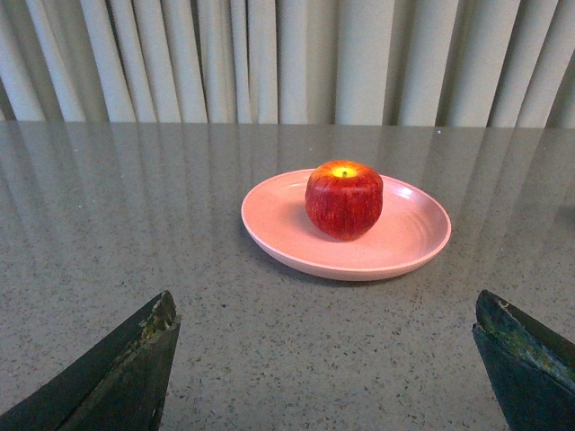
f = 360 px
forward end effector travel left to the apple: 19.4 centimeters.
the plate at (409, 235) depth along approach from the gripper tips: 21.3 centimeters.
the plate lateral position vs fingertips: 10.8 centimeters right.
the apple offset left or right of the gripper: 3.9 centimeters right.
